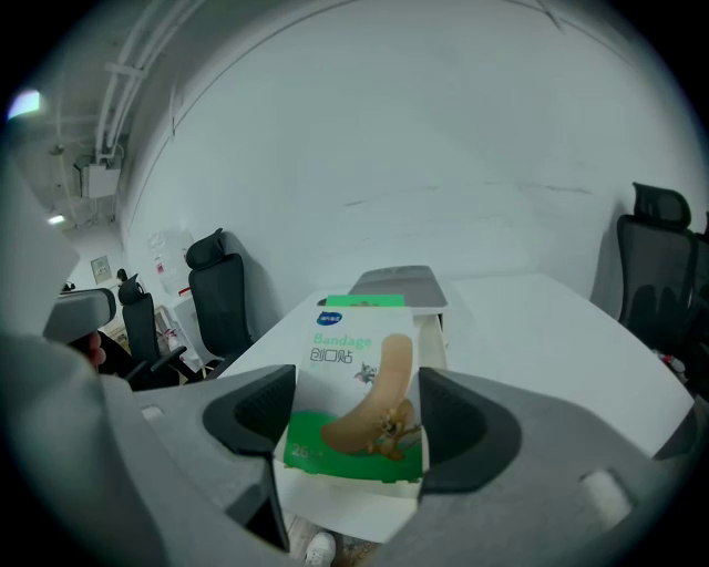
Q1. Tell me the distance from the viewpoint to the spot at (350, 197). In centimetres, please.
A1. approx. 55.0 centimetres

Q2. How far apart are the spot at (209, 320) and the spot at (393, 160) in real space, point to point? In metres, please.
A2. approx. 1.195 metres

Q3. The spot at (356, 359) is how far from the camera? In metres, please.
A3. approx. 0.091 metres

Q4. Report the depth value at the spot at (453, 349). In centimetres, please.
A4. approx. 26.8 centimetres

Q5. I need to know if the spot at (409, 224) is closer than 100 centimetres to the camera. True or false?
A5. true

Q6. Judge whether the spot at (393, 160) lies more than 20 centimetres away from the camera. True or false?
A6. true

